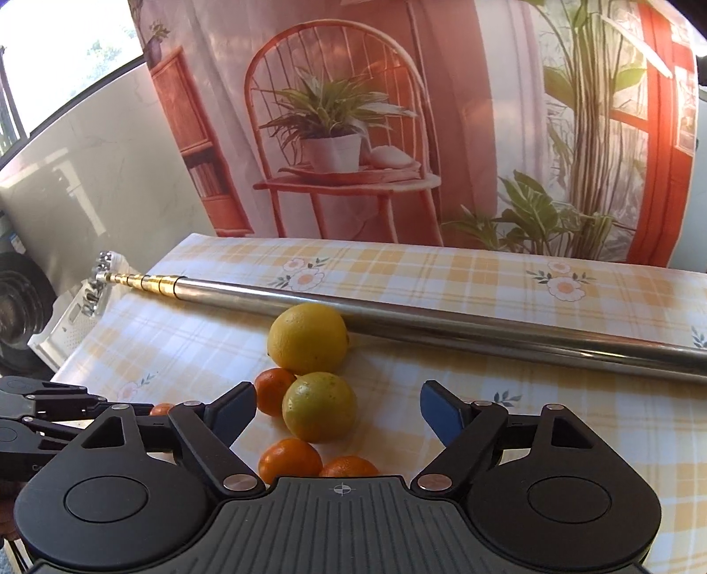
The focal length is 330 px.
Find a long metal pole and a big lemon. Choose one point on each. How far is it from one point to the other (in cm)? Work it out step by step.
Long metal pole: pixel (460, 331), depth ≈ 22.4 cm
Big lemon: pixel (308, 339), depth ≈ 22.5 cm
Difference across the image ≈ 10.7 cm
Depth difference = 22.5 - 22.4 = 0.1 cm
Distance = √(difference across the image² + depth difference²) = √(10.7² + 0.1²) = 10.7 cm
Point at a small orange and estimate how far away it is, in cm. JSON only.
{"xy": [290, 457], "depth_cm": 17.4}
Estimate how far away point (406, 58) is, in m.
0.427
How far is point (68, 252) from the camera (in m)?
1.071
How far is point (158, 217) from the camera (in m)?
1.133
